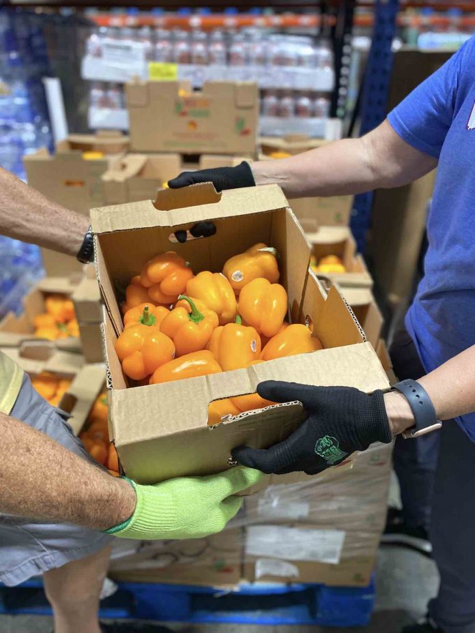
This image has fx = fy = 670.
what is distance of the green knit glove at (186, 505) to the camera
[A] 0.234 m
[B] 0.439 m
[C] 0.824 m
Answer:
C
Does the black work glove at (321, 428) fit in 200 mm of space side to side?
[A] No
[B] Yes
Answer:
B
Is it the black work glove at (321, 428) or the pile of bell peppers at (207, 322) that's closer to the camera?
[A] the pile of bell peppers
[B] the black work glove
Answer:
B
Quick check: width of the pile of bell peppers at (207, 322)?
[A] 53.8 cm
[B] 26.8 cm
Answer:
B
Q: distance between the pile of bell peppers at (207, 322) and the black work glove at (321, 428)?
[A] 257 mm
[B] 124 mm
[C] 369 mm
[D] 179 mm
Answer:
A
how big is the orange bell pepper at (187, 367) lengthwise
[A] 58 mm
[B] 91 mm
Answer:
B
